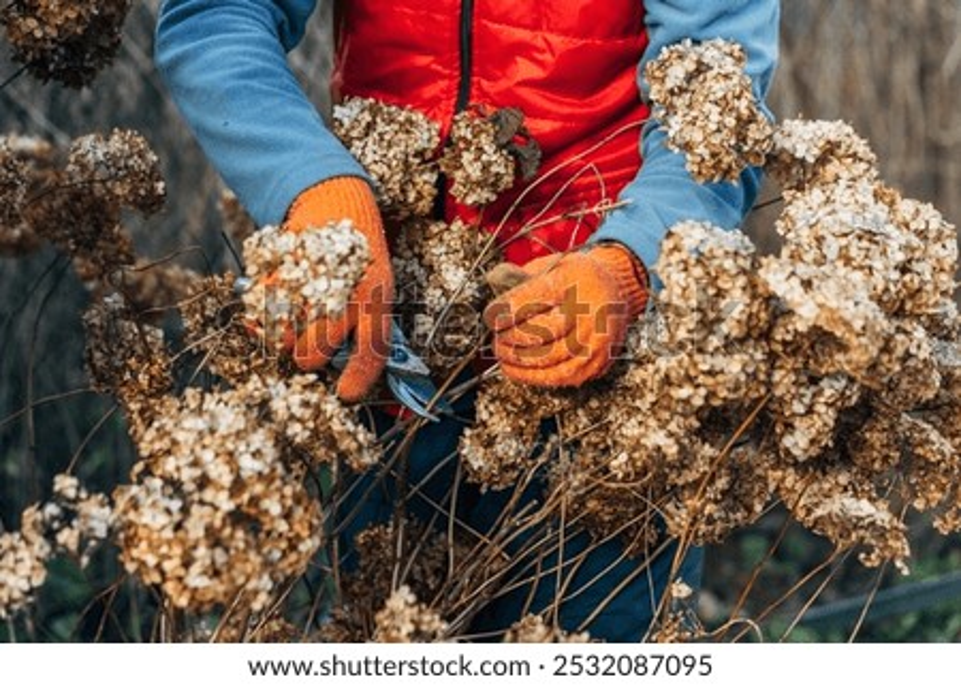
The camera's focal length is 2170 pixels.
Q1. What's the range from the camera to the brown dried flower cluster at (216, 501)?
[1] 292 centimeters
[2] 141 centimeters
A1. 2

Q2. What's the range from the camera to the dry plant stem at (701, 494)?
[1] 114 centimeters
[2] 165 centimeters
[3] 79 centimeters
A2. 2

Q3. What's the range from the camera to the glove cuff at (336, 206)?
[1] 252 centimeters
[2] 170 centimeters
[3] 115 centimeters
[4] 372 centimeters
A3. 2

Q4. What's the range from the camera to the point at (297, 451)?
[1] 154 centimeters
[2] 87 centimeters
[3] 271 centimeters
[4] 477 centimeters
A4. 1

Q5. What's the range from the camera to the orange gardening glove at (364, 295)?
[1] 39 centimeters
[2] 81 centimeters
[3] 168 centimeters
A5. 3

Q6. What's the range from the camera to the pruning shears at (398, 372)?
[1] 249 centimeters
[2] 171 centimeters
A6. 2

